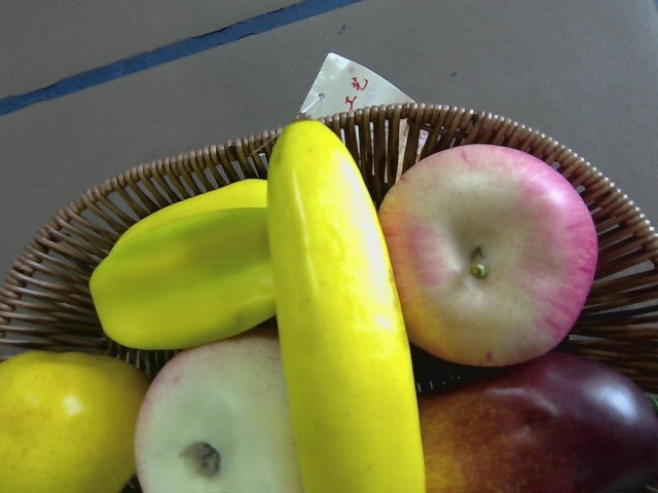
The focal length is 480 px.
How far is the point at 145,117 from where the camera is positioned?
0.880 ft

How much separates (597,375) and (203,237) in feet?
0.512

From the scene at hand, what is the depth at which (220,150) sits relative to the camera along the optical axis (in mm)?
212

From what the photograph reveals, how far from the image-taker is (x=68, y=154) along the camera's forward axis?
272 millimetres

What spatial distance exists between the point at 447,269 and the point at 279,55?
6.54 inches

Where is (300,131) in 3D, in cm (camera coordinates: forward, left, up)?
(16.6, 1.0, 4.0)

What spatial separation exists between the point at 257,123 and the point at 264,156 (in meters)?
0.047

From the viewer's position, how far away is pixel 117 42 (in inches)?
10.85

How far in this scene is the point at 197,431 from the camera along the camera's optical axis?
16.5 cm

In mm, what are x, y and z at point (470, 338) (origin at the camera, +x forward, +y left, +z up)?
(159, -47, -31)

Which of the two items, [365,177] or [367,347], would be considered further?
[365,177]

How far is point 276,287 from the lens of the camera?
0.497 ft

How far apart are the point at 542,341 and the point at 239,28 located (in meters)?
0.224

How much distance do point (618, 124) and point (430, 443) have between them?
0.591ft

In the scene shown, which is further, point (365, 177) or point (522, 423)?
point (365, 177)

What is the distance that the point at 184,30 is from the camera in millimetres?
271

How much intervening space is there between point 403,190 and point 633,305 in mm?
114

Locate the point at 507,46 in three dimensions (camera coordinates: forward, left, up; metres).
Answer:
(0.246, -0.092, 0.103)

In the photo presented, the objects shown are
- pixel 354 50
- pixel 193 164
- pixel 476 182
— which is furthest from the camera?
pixel 354 50

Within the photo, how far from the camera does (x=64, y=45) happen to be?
0.918 feet

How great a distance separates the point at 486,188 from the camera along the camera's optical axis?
0.159m

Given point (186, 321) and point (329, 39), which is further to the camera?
point (329, 39)

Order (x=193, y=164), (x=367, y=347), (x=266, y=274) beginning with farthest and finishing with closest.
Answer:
(x=193, y=164), (x=266, y=274), (x=367, y=347)
